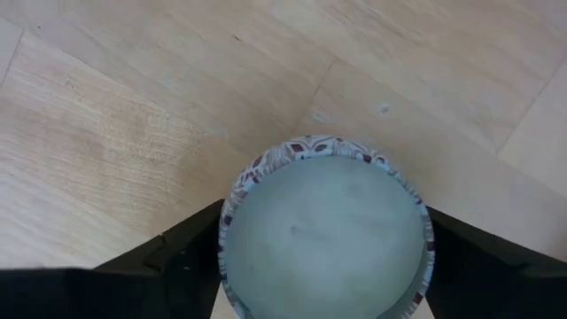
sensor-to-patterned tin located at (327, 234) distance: 8 cm
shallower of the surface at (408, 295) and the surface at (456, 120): The surface at (408, 295)
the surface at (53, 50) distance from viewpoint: 9 cm
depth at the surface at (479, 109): 11 cm
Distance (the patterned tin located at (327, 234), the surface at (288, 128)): 4 cm
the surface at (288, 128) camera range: 10 cm
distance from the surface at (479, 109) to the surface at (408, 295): 7 cm
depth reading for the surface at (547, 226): 12 cm
